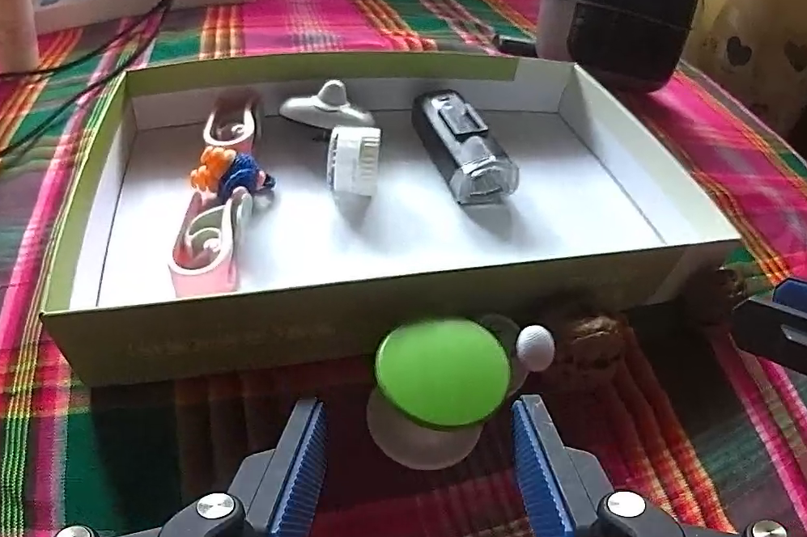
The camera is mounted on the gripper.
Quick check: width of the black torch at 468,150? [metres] 0.027 m.
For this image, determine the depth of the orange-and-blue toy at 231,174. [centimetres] 17.5 cm.
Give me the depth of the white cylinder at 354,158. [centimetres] 18.2 cm.
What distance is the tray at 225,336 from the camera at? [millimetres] 126 mm.
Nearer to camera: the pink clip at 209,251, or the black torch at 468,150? The pink clip.
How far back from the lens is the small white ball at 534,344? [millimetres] 128 mm.
